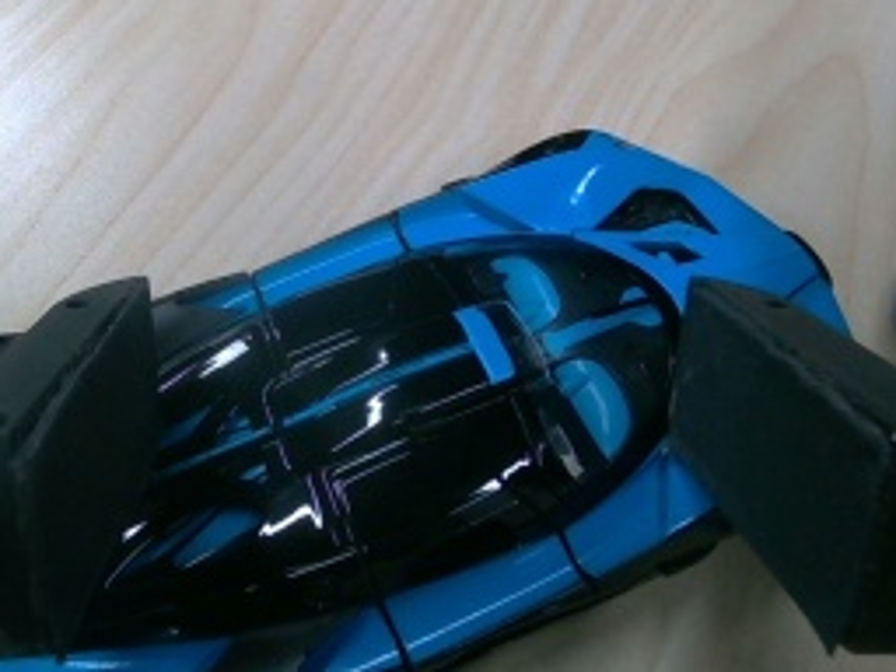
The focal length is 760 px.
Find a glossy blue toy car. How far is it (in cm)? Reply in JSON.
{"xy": [421, 484], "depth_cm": 8.4}
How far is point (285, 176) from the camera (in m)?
0.160
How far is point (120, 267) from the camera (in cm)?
15.1
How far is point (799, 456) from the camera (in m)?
0.071
